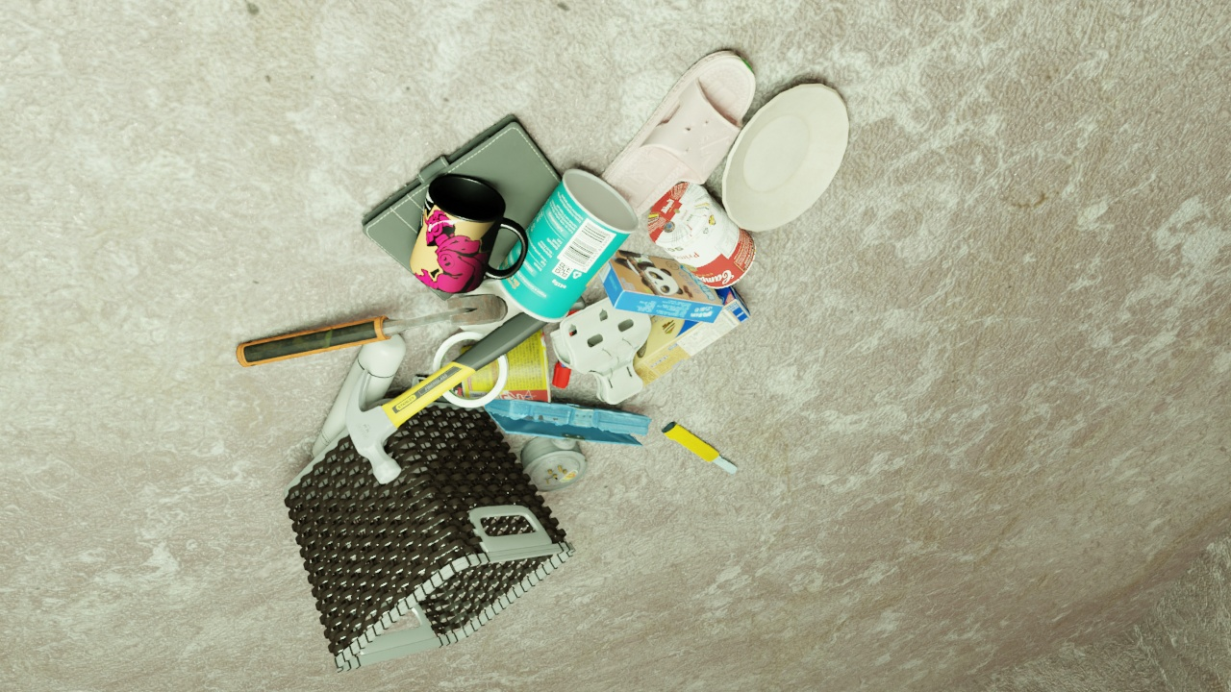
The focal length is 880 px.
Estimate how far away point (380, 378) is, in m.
1.111
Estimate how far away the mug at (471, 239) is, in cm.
94.8
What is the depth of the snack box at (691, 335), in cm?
122.5
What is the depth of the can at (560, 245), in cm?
99.8
